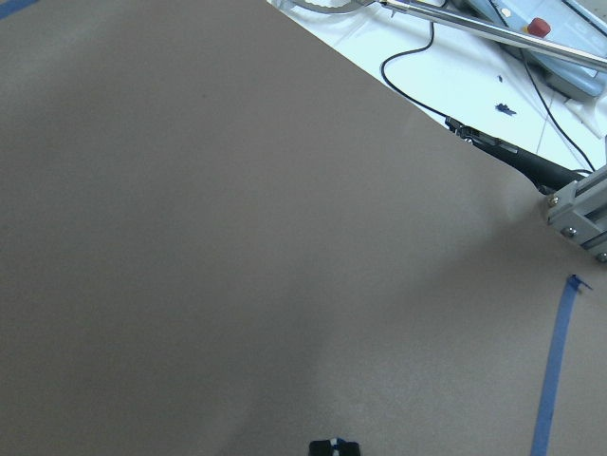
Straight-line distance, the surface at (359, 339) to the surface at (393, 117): 17.9 cm.
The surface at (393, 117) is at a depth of 33.7 cm.
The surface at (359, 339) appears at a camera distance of 24.1 cm.
